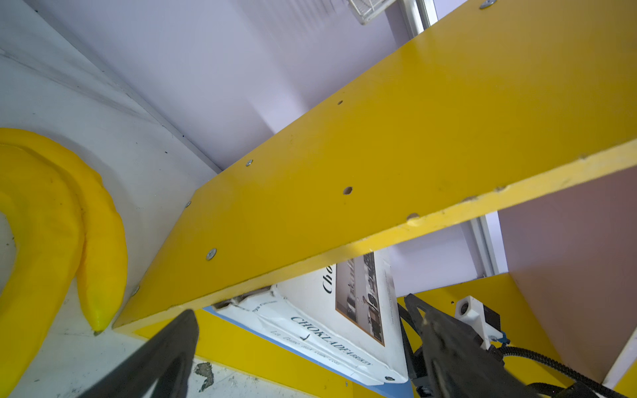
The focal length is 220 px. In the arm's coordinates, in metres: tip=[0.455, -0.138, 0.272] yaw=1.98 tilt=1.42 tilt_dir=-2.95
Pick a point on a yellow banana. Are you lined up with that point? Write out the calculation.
Yellow banana: pixel (47, 241)
Going straight down, the gripper lands at: (70, 392)
Gap right in the picture ~ -0.085 m
Gap up in the picture ~ 0.064 m
Picture right, in the arm's axes = (cos(yaw), sin(yaw)) = (cos(1.98), sin(1.98)) = (-0.398, 0.917)
Picture up, in the arm's axes = (-sin(yaw), cos(yaw)) = (-0.917, -0.398)
Move = gap right * picture right + gap up * picture up = -0.085 * (-0.398, 0.917) + 0.064 * (-0.917, -0.398) = (-0.025, -0.103) m
Target = tip + move = (0.455, -0.138) + (-0.025, -0.103) = (0.430, -0.241) m
Length of the move = sqrt((-0.025)**2 + (-0.103)**2) = 0.106 m
Lined up (within 0.02 m)? 0.106 >= 0.02, so no
